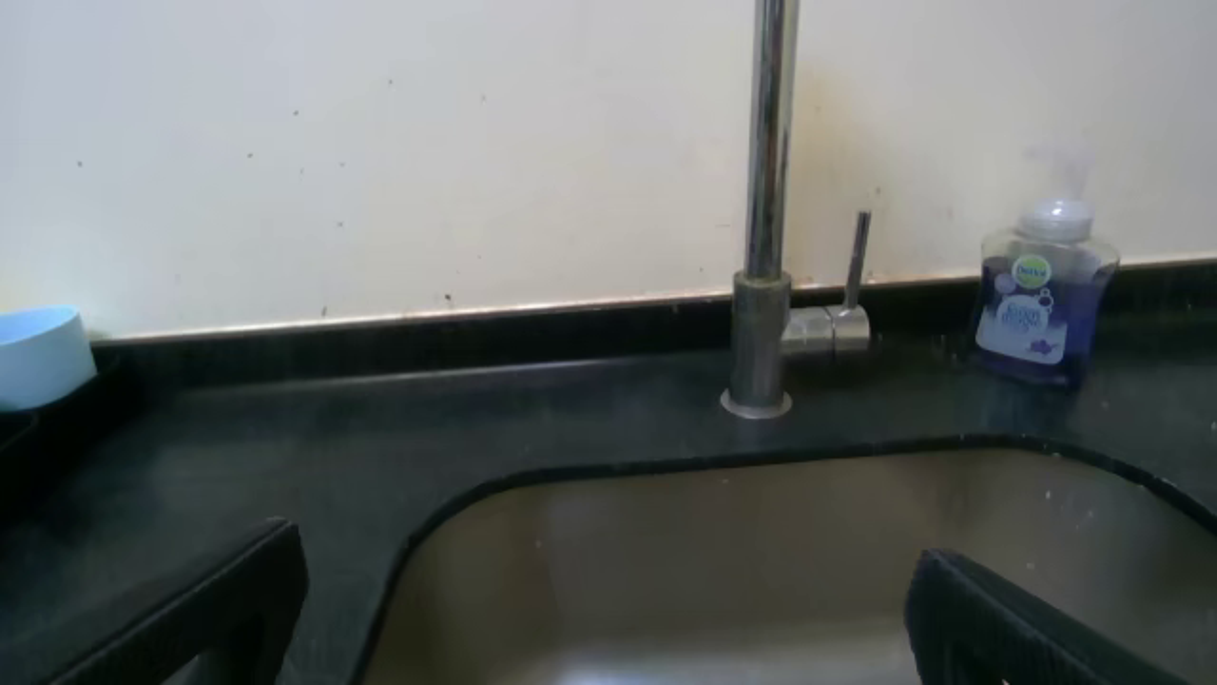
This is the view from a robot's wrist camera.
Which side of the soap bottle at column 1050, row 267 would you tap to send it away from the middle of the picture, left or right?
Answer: left
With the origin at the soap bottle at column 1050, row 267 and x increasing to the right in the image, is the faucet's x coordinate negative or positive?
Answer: negative
